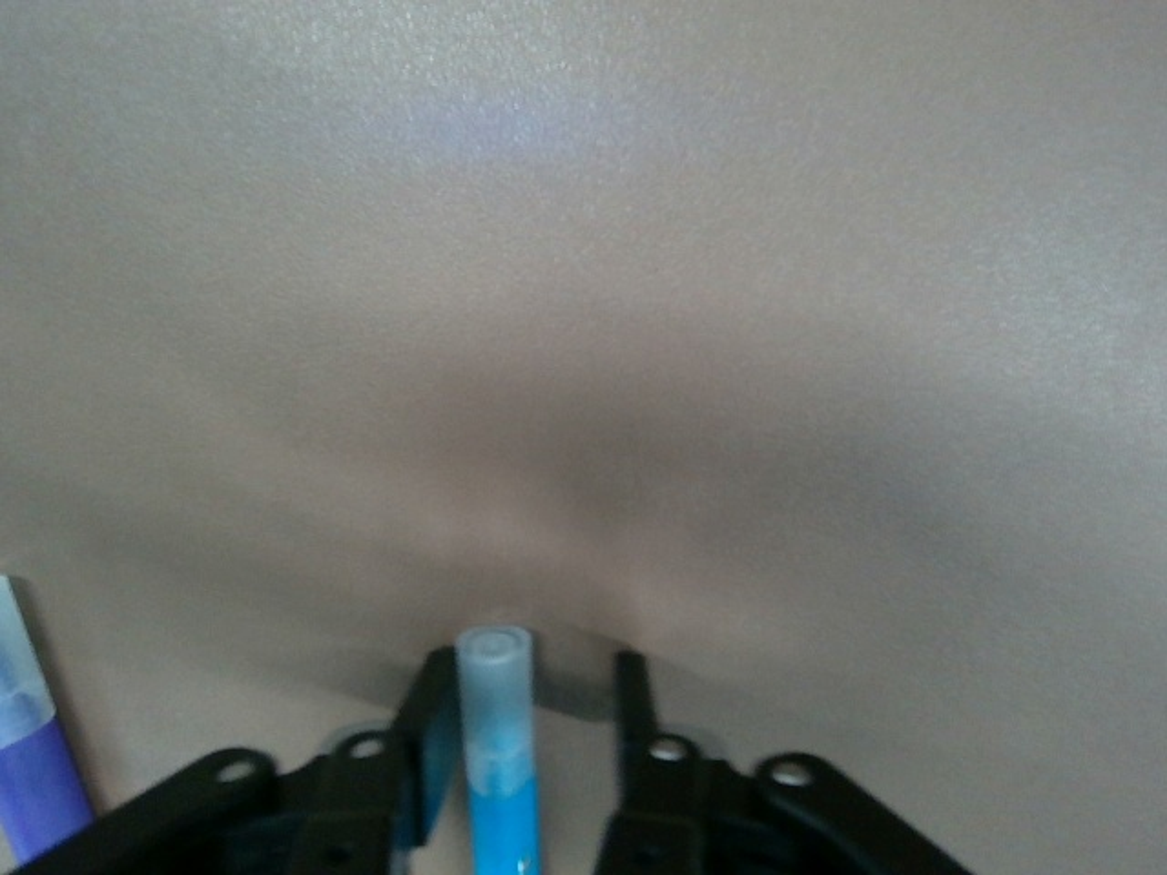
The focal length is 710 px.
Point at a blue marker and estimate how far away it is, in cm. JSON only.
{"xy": [496, 731], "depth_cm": 15.3}
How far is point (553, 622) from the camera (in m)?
0.156
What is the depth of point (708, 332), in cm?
13.8
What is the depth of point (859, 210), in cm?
13.1
